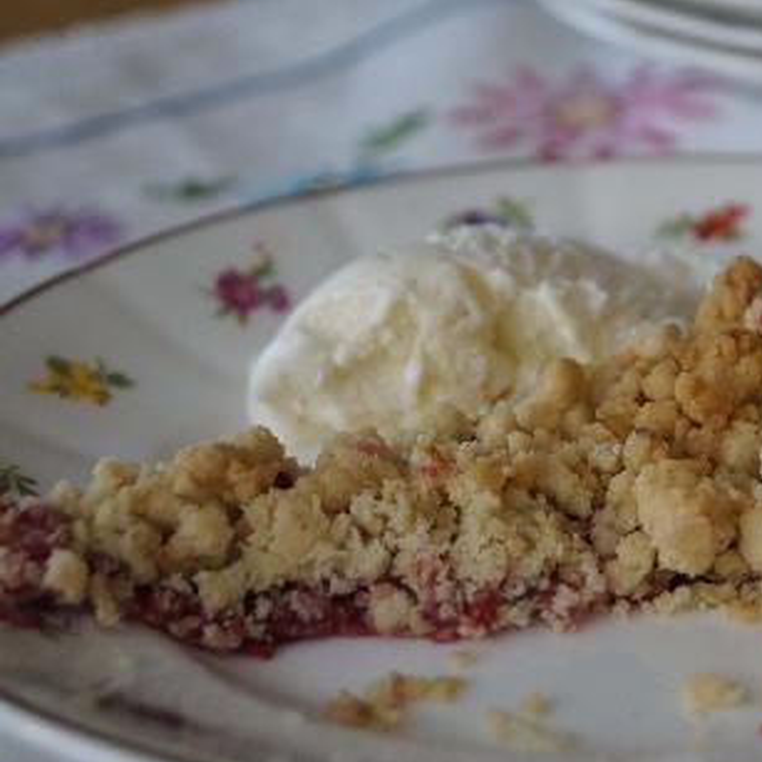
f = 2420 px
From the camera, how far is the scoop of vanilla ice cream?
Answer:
Its depth is about 36 centimeters.
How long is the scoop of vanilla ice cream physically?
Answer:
Roughly 7 centimeters.
